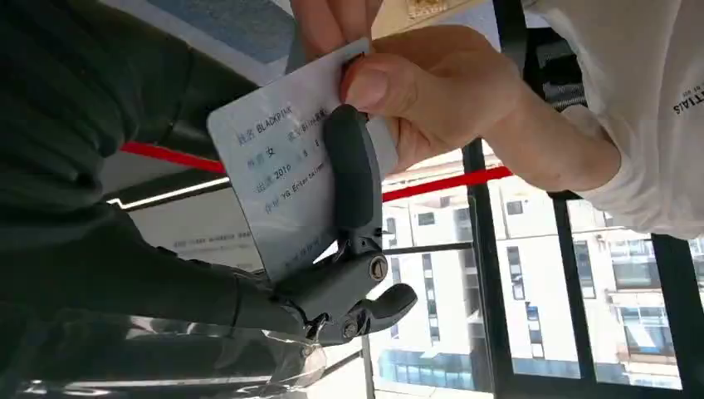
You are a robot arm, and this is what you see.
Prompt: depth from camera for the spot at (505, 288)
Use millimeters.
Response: 3215

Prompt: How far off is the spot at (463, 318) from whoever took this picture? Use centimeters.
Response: 340.8

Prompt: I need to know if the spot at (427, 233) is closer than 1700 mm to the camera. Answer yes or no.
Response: No.

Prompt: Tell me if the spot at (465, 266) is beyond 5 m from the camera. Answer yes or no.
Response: No.

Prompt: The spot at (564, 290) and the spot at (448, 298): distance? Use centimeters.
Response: 100.0

